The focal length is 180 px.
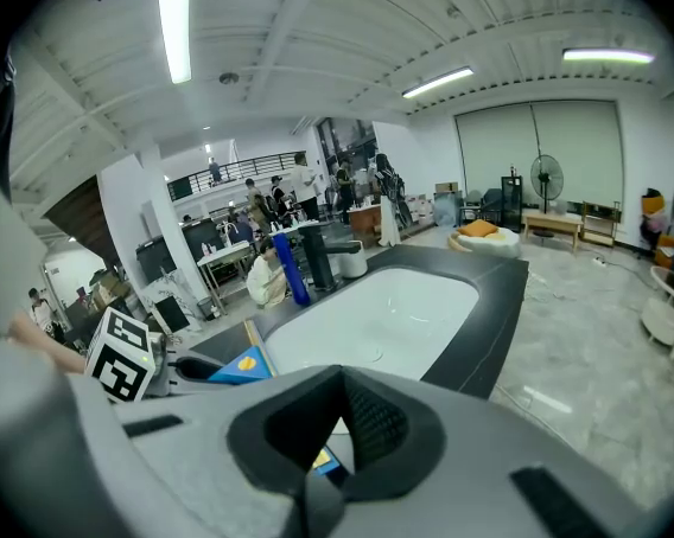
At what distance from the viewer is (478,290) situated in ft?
1.045

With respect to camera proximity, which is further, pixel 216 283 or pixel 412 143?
pixel 412 143

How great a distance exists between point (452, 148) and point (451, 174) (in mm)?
628

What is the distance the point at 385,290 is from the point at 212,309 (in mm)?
2467

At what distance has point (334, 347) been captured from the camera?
33.0 centimetres

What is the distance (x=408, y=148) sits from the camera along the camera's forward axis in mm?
4160

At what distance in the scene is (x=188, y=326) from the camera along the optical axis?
1.820m

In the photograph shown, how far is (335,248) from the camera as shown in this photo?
0.415 meters

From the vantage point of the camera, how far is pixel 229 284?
250.7 centimetres

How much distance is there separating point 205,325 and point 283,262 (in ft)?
8.106

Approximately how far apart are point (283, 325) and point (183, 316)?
2.284 meters

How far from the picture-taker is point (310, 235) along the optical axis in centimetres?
43.5

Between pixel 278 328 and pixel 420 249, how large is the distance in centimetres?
54.1

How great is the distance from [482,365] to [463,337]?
0.192 ft

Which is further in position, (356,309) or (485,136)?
(485,136)

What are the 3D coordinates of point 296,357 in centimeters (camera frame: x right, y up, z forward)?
(-8.1, -17.0, 32.0)

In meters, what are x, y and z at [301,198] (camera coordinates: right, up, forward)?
(-0.674, 1.356, 3.311)

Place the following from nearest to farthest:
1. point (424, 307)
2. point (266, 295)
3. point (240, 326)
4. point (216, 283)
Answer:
point (424, 307), point (240, 326), point (266, 295), point (216, 283)

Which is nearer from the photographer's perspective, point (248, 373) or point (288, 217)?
point (248, 373)

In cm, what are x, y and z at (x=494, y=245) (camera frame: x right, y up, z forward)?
(195.3, 31.8, 178.5)

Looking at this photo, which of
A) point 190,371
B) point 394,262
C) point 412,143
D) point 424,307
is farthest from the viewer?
point 412,143

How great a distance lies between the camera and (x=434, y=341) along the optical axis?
10.57 inches

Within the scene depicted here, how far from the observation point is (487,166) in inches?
115.20
